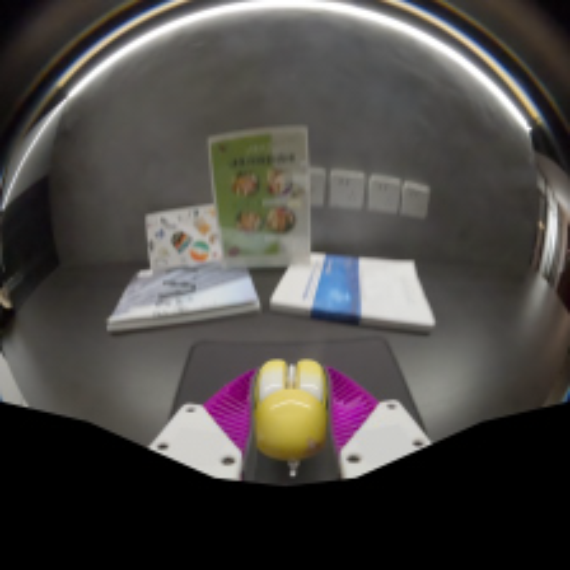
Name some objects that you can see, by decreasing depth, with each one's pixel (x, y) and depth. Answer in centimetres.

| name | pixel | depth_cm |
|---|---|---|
| white patterned card | [187, 235] | 53.0 |
| white wall socket | [347, 187] | 50.0 |
| white wall socket | [385, 192] | 49.8 |
| white wall socket | [416, 197] | 49.5 |
| white wall socket | [316, 174] | 49.1 |
| green menu sign | [260, 179] | 43.2 |
| white book with blue band | [370, 291] | 41.2 |
| white and blue book | [176, 296] | 40.9 |
| black mouse pad | [370, 362] | 28.4 |

